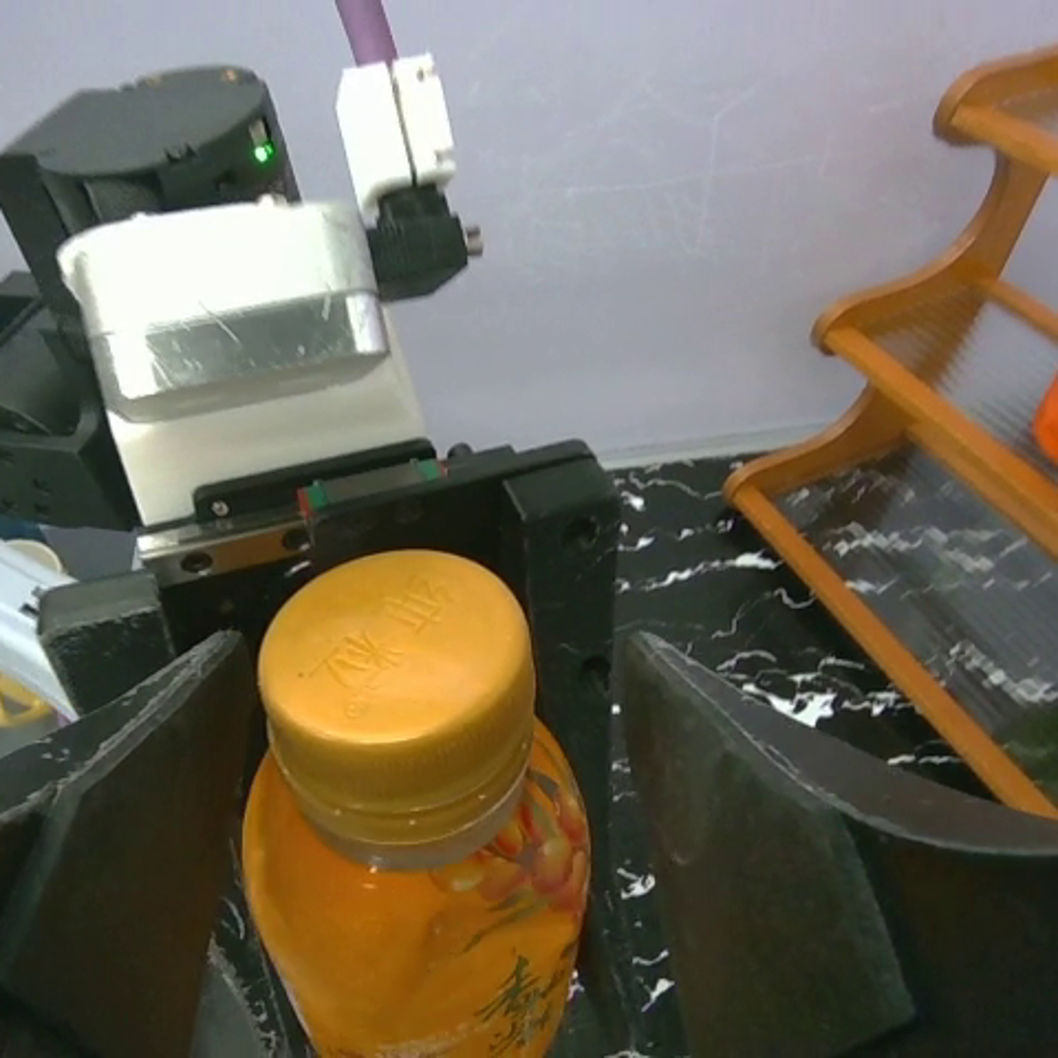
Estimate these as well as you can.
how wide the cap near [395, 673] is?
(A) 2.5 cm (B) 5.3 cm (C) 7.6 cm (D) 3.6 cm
(D)
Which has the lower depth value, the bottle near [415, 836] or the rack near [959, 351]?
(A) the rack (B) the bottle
(B)
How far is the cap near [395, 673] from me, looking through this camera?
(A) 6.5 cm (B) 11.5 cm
(B)
